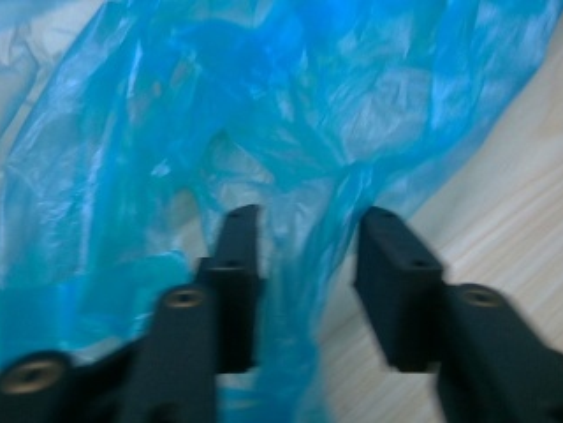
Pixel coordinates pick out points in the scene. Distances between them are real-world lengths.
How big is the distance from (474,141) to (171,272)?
0.446 ft

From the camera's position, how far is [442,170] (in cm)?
15.7

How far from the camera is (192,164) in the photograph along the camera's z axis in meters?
0.158

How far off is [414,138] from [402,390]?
9.8 cm

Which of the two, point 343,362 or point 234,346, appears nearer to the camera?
point 234,346

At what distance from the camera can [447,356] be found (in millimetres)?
66

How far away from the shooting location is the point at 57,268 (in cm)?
12.1

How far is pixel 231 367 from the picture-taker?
0.255 ft

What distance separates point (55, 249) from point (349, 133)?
0.119 m

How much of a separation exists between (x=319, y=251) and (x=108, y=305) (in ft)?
0.221

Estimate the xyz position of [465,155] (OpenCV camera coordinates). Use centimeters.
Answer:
(7.8, -2.4, 16.2)

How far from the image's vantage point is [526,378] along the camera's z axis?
5.0 cm

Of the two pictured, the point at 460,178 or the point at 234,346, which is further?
the point at 460,178

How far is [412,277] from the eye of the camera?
0.073 m

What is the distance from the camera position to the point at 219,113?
0.167 m

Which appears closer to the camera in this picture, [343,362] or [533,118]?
[343,362]

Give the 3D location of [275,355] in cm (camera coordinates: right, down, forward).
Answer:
(-0.2, 3.8, 10.2)
